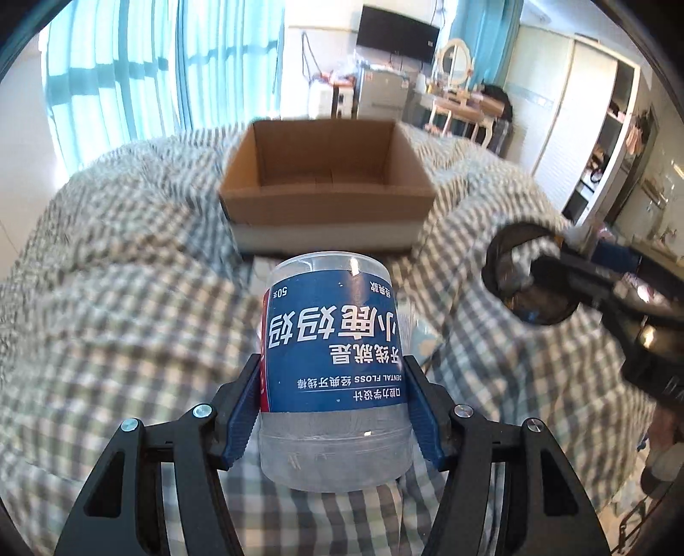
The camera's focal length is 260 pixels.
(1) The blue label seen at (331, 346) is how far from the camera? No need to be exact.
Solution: About 9 cm from the camera.
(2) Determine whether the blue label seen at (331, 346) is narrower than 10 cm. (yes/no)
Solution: yes
